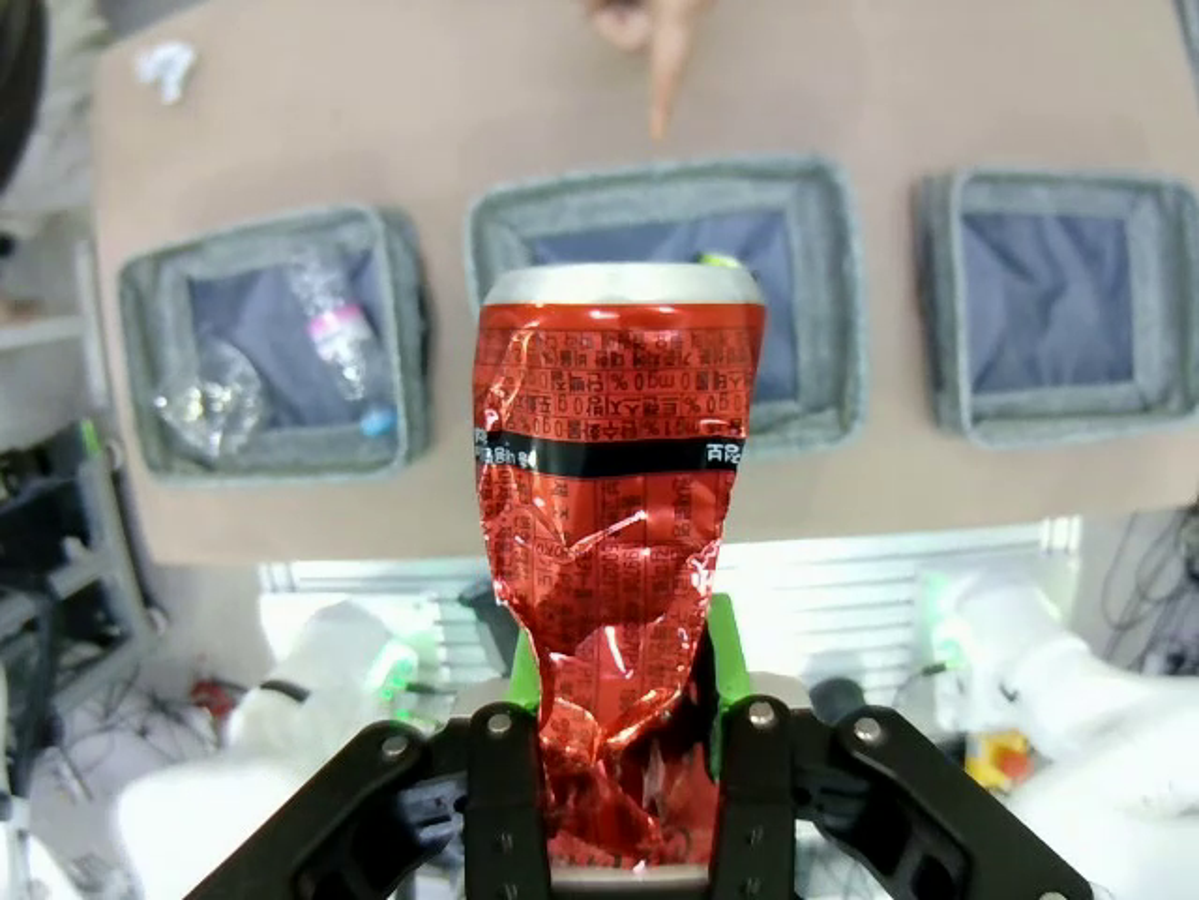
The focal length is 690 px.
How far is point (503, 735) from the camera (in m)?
0.101
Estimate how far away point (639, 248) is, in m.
0.542
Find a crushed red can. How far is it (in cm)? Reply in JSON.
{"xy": [613, 370], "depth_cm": 9.7}
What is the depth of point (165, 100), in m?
0.537
